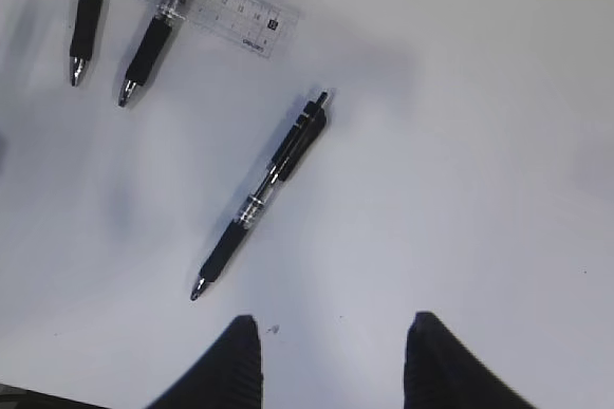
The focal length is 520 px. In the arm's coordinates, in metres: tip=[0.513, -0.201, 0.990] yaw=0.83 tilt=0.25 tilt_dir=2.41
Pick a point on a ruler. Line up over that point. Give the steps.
Ruler: pixel (223, 6)
Going straight down, the gripper lands at: (324, 202)
Error right in the image ≈ -0.057 m
Error up in the image ≈ 0.113 m
Image right, in the arm's axes = (cos(yaw), sin(yaw)) = (cos(0.83), sin(0.83)) = (0.675, 0.738)
Image up, in the arm's axes = (-sin(yaw), cos(yaw)) = (-0.738, 0.675)
Move = error right × image right + error up × image up = -0.057 × (0.675, 0.738) + 0.113 × (-0.738, 0.675) = (-0.122, 0.034) m
Goal = tip + move = (0.513, -0.201) + (-0.122, 0.034) = (0.391, -0.167) m
Distance to move = √((-0.122)² + 0.034²) = 0.127 m
Lined up before moving (within 0.02 m)? 0.127 ≥ 0.02, so no
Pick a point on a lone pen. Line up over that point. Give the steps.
Lone pen: pixel (262, 194)
Going straight down, the gripper lands at: (324, 202)
Error right in the image ≈ -0.037 m
Error up in the image ≈ 0.005 m
Image right, in the arm's axes = (cos(yaw), sin(yaw)) = (cos(0.83), sin(0.83)) = (0.675, 0.738)
Image up, in the arm's axes = (-sin(yaw), cos(yaw)) = (-0.738, 0.675)
Move = error right × image right + error up × image up = -0.037 × (0.675, 0.738) + 0.005 × (-0.738, 0.675) = (-0.029, -0.024) m
Goal = tip + move = (0.513, -0.201) + (-0.029, -0.024) = (0.484, -0.225) m
Distance to move = √((-0.029)² + (-0.024)²) = 0.038 m
Lined up before moving (within 0.02 m)? 0.038 ≥ 0.02, so no
